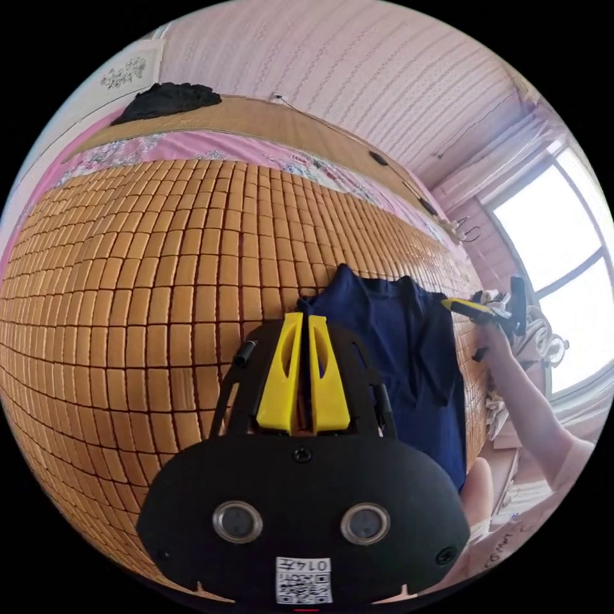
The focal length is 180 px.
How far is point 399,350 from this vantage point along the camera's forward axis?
25.7 cm

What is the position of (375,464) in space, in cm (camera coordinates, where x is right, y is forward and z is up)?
(2.0, 4.2, -4.7)

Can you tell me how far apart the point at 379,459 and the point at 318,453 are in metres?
0.020

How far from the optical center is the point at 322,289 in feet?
0.763

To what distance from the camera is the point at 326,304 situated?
8.43 inches

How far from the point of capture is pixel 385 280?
282 millimetres

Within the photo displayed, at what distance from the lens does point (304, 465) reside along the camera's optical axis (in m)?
0.043

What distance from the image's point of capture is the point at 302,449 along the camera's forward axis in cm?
4.8

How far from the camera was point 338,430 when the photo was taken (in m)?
0.060

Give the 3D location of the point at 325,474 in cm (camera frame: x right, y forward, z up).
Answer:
(0.5, 4.0, -4.7)

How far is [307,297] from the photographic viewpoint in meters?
0.213

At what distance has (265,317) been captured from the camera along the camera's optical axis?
0.610 ft

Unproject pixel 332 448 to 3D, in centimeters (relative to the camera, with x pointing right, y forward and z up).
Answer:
(0.7, 4.7, -4.2)
